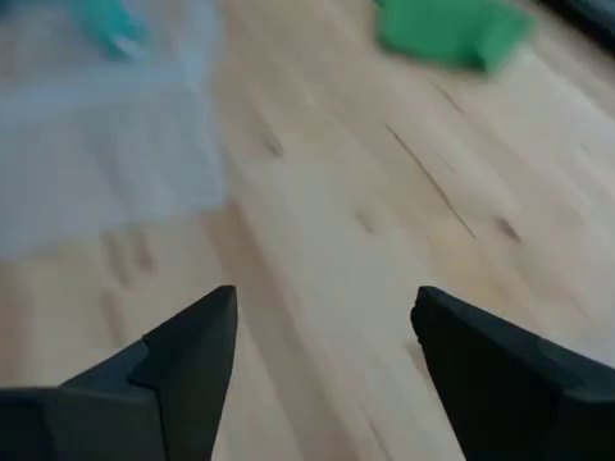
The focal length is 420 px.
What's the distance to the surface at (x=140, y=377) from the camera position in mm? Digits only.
61
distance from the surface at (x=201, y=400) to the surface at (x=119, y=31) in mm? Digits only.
427
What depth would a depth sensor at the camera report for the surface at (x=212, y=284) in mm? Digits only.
289
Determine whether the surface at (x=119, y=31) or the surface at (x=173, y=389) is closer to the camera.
surface at (x=173, y=389)
